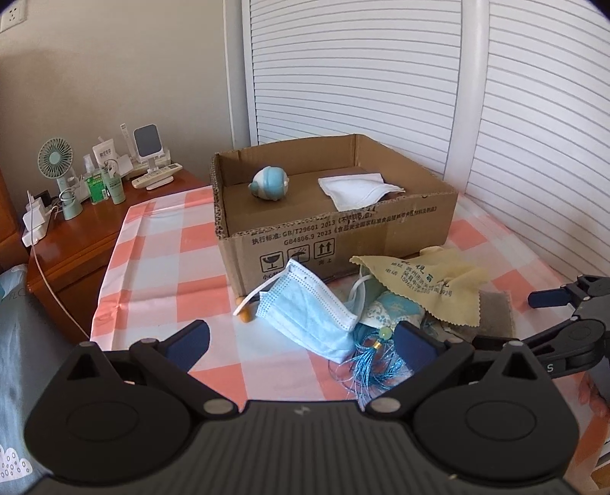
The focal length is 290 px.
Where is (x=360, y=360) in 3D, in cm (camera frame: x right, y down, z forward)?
(4.1, 7.6, 19.0)

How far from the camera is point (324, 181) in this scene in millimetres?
412

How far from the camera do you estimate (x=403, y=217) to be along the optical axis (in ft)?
0.863

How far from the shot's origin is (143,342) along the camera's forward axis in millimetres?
83

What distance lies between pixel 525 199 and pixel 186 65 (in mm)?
982

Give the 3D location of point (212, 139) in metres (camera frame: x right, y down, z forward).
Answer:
(-0.324, -0.413, 0.934)

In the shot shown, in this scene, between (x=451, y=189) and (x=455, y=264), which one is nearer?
(x=455, y=264)

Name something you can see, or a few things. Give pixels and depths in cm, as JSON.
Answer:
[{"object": "blue face mask", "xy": [305, 312], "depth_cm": 22.2}, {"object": "cardboard box", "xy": [343, 232], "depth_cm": 24.9}, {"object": "folded white cloth", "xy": [356, 190], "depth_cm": 36.3}, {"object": "blue-and-white plush toy", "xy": [267, 183], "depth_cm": 35.9}]

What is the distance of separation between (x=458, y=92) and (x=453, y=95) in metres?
0.047

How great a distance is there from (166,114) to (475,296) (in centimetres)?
94.8

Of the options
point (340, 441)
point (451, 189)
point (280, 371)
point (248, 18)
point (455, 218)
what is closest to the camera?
point (340, 441)

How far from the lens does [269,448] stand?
0.045 meters

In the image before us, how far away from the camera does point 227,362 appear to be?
8.49 inches

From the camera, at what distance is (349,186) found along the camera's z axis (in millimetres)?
374

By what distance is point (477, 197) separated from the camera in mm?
450

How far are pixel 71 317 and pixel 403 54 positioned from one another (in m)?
0.863

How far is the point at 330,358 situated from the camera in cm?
21.1

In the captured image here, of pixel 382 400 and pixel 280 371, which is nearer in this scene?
pixel 382 400
